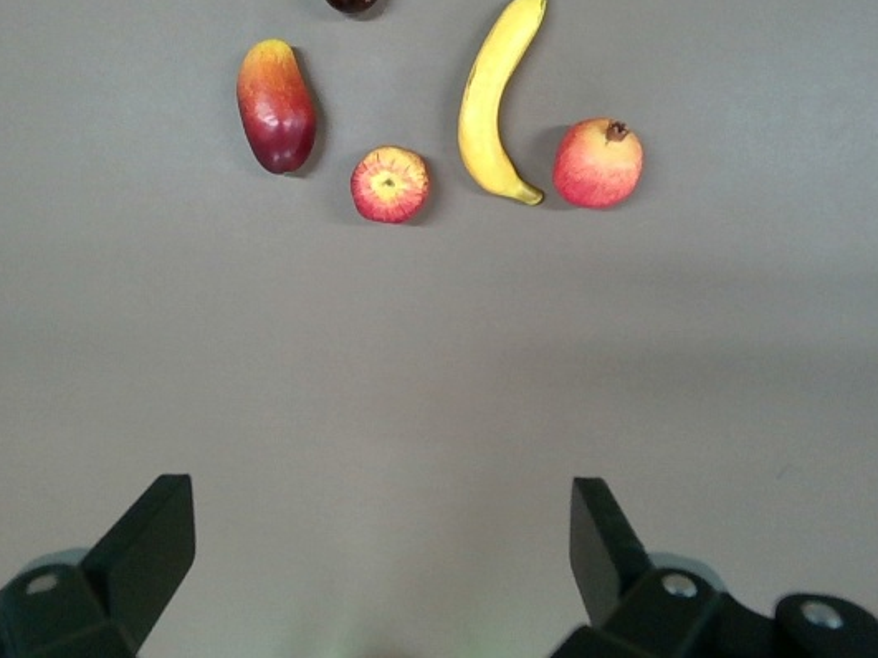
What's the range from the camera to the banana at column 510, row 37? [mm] 567 millimetres.
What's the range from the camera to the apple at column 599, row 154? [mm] 540 millimetres.
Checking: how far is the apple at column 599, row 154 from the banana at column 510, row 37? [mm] 133 millimetres.
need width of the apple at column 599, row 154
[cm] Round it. 7 centimetres.
